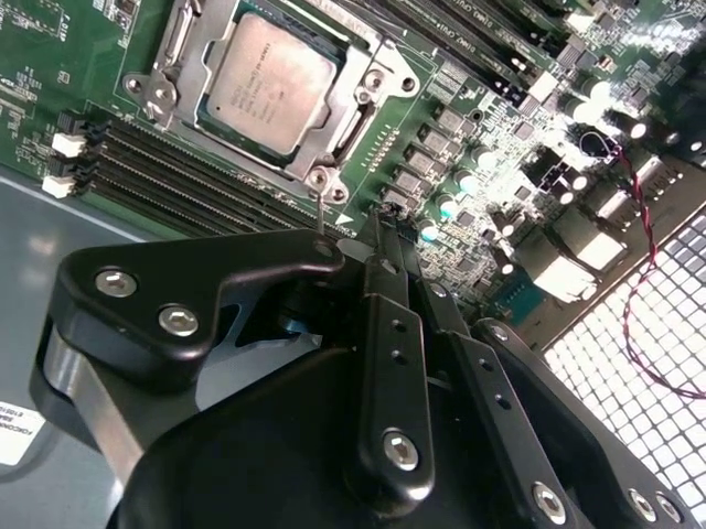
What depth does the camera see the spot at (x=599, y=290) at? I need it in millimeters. about 191 mm
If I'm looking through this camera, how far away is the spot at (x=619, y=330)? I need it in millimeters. about 176 mm
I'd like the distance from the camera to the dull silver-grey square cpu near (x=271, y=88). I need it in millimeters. about 167 mm
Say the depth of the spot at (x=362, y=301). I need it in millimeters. about 101 mm
